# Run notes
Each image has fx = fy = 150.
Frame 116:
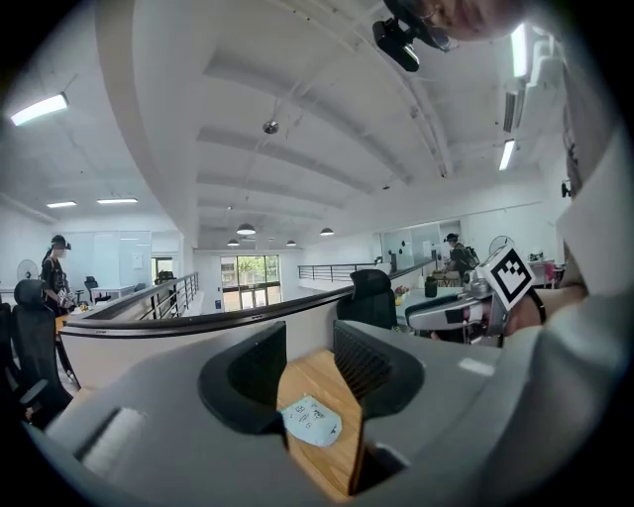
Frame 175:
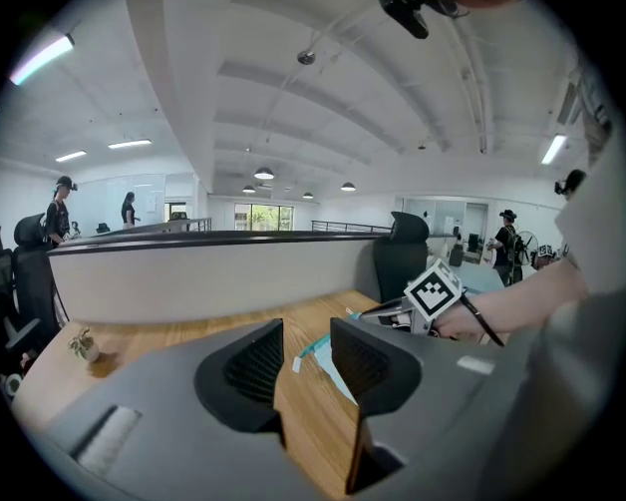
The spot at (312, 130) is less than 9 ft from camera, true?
No
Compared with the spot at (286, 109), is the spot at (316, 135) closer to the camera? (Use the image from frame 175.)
No
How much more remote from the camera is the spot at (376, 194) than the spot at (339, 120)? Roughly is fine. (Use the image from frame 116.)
Taking the spot at (339, 120) as the reference, the spot at (376, 194) is farther away by 10 ft.
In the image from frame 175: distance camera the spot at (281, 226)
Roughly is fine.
The spot at (281, 226) has a depth from the camera of 22 ft.
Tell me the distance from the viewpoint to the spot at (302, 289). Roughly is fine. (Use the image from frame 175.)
The z-distance from the camera to the spot at (302, 289) is 2 ft.
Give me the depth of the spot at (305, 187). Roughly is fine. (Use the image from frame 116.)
From where the picture was taken, the spot at (305, 187) is about 16 ft away.
